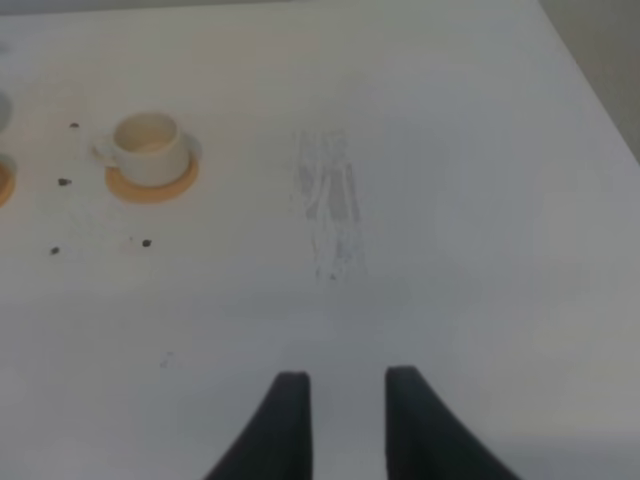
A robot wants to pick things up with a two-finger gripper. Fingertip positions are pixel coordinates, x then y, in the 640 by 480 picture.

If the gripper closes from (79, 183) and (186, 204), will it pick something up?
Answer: No

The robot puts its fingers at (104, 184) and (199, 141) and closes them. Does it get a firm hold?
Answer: Yes

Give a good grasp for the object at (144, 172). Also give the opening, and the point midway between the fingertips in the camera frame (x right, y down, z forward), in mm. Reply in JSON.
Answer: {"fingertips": [[90, 178], [199, 142]], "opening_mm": 89, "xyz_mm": [-136, -67, 482]}

